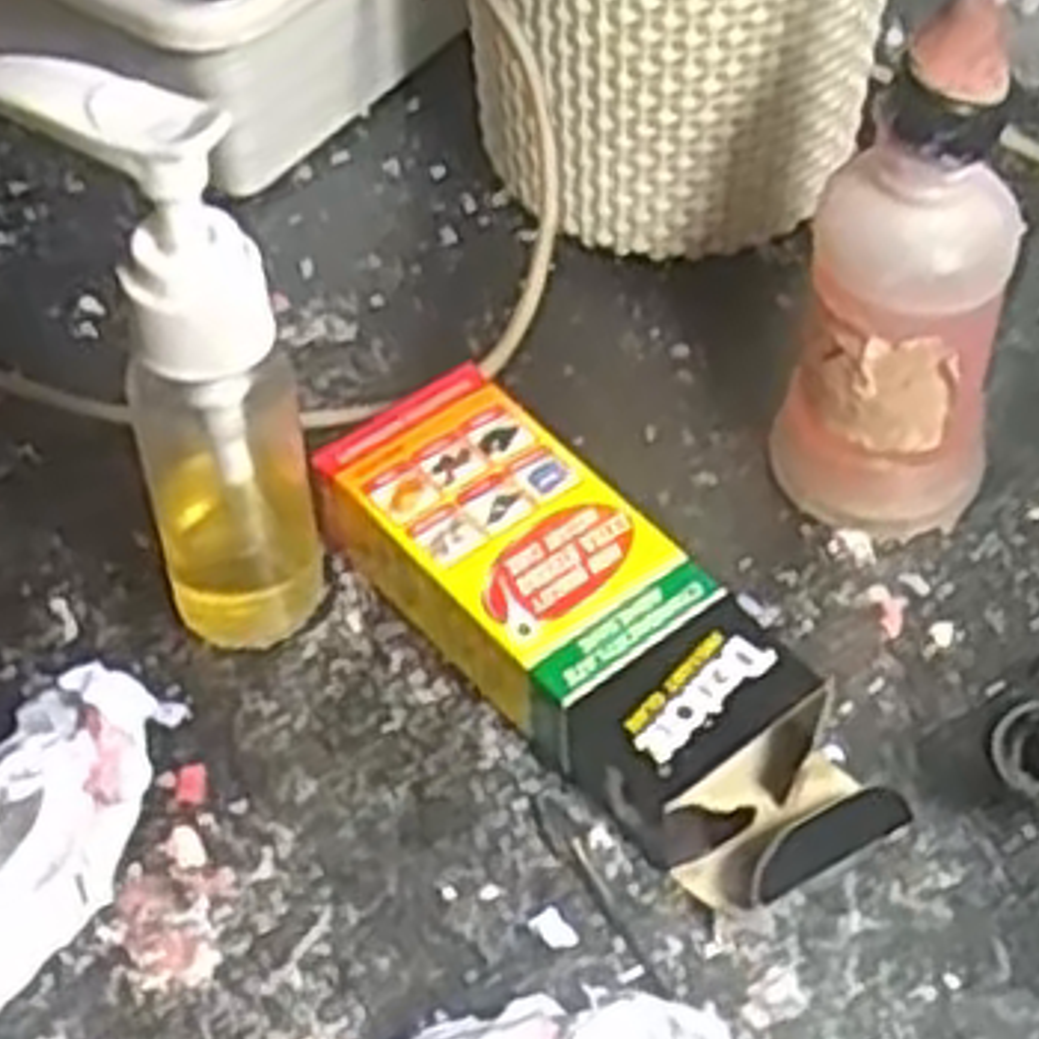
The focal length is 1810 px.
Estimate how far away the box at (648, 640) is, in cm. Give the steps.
Opposite edges: (363, 423), (838, 866)
Real span ≈ 12.0 cm
Span in pixels = sqrt((838 - 363)^2 + (866 - 423)^2) = 650 px
Depth = focal length * real span / span in pixels = 1810 * 12.0 / 650 = 33.4 cm
